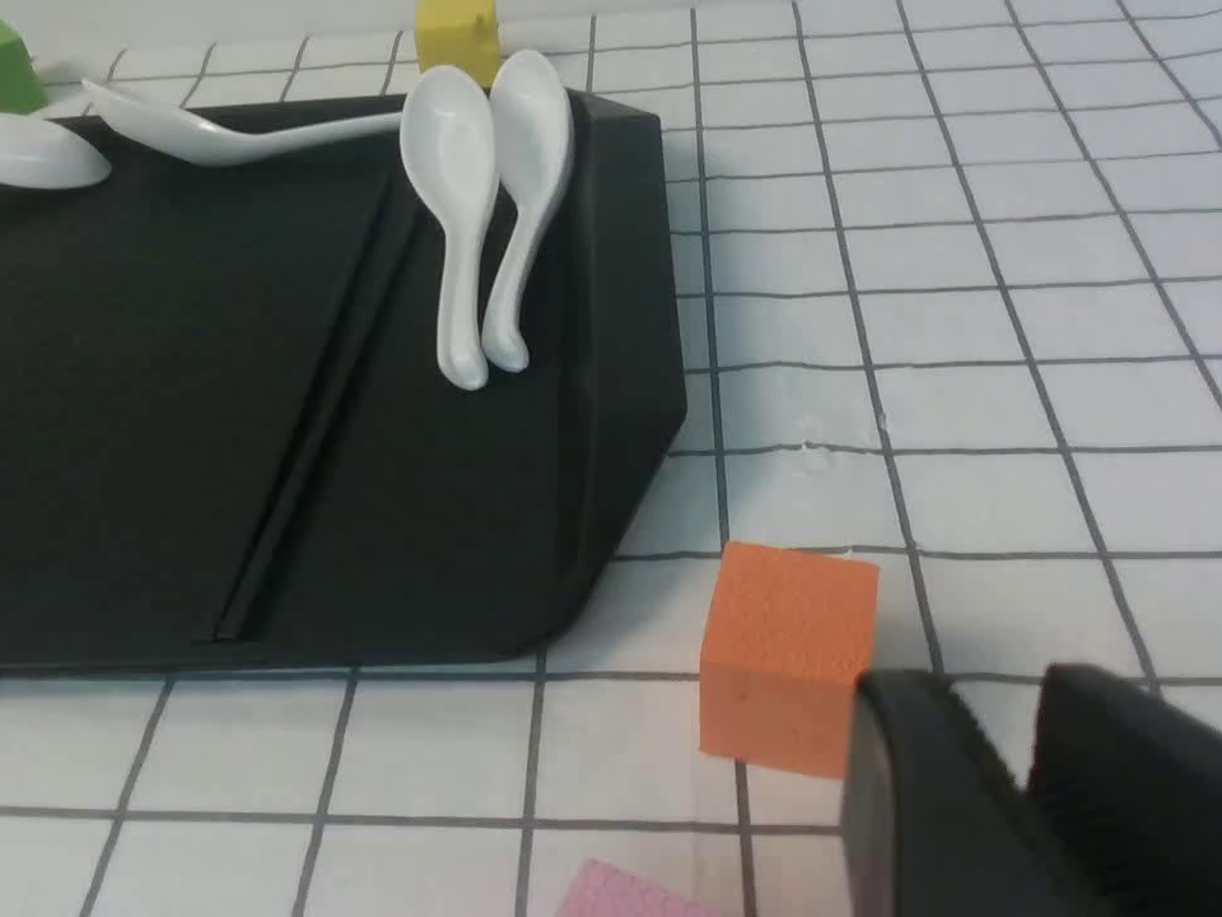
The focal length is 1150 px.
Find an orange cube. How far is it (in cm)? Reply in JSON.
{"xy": [788, 650], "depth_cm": 24.2}
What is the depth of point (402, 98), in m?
0.51
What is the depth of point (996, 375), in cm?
35.5
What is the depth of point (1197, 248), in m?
0.39
